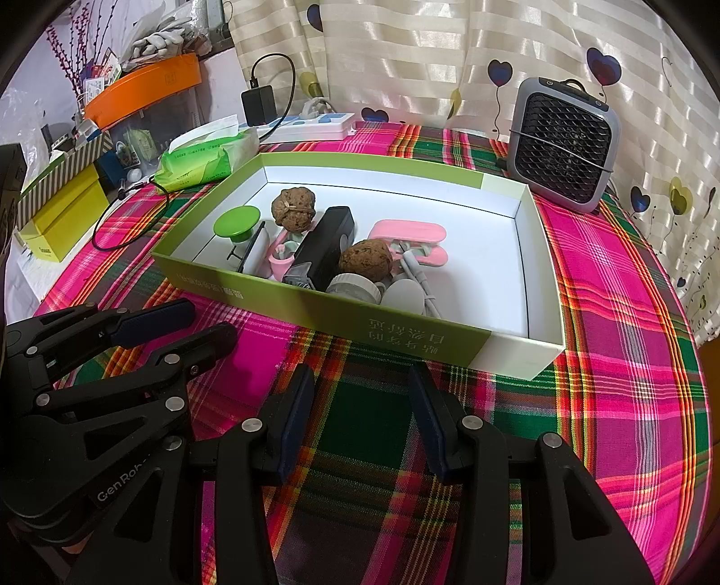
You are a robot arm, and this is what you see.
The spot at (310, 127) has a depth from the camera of 13.1 in.
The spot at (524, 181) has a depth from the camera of 9.3 in.
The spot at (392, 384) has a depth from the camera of 4.9 in.
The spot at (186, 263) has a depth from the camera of 5.3 in.
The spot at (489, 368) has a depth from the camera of 4.8 in.
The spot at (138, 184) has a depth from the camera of 12.6 in.
